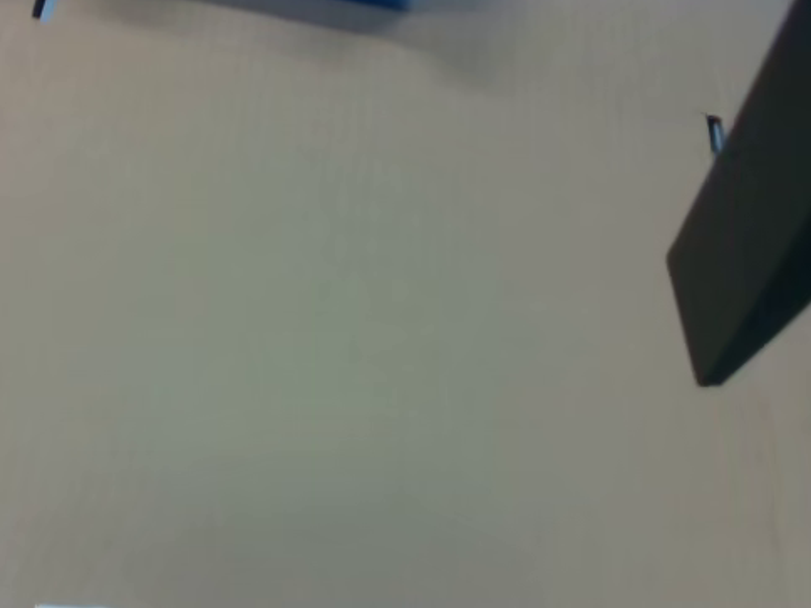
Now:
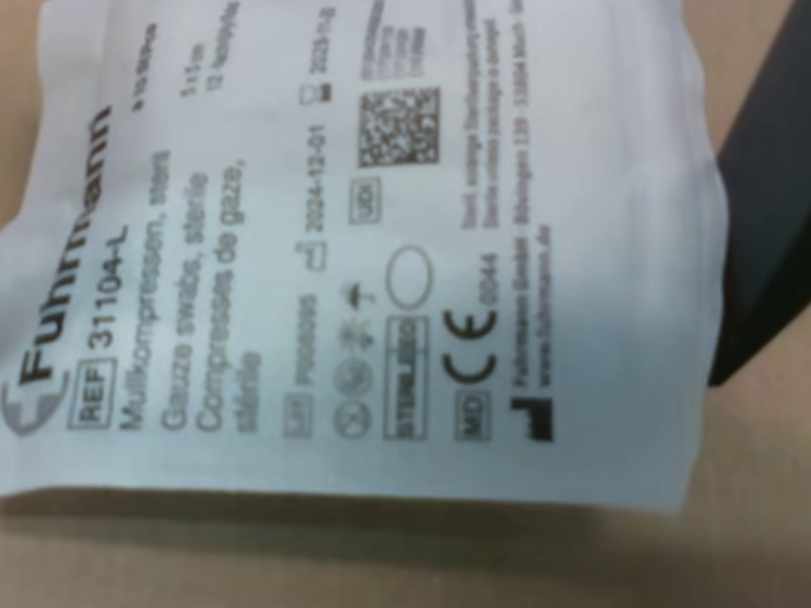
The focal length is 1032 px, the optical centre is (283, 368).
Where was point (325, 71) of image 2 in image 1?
out of view
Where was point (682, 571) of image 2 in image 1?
out of view
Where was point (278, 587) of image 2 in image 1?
out of view
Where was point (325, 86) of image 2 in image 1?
out of view
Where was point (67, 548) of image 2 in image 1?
out of view
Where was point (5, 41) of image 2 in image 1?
[9, 607]
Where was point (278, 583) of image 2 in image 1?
out of view
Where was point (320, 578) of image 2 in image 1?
out of view
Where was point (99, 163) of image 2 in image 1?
out of view
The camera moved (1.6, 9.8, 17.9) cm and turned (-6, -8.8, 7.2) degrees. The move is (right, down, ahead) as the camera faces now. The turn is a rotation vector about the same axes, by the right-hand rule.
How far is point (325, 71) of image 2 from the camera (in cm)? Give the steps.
In image 1: out of view, so can't triangulate
Depth ≈ 11.5 cm
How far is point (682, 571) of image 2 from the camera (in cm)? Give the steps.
In image 1: out of view, so can't triangulate
Depth ≈ 12.5 cm
